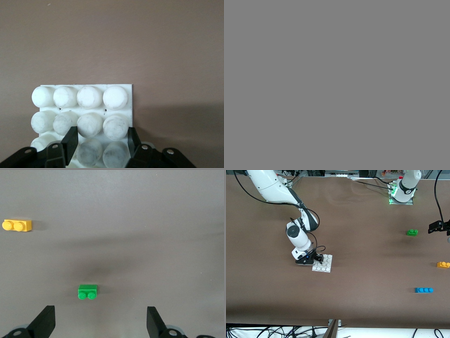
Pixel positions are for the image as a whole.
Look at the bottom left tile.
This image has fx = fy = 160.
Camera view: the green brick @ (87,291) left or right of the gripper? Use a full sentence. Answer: With the gripper as reference, the green brick @ (87,291) sits to the left.
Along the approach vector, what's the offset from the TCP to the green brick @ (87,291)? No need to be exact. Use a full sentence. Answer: The forward distance from the fingertips along the gripper's pointing direction to the green brick @ (87,291) is 15 in.
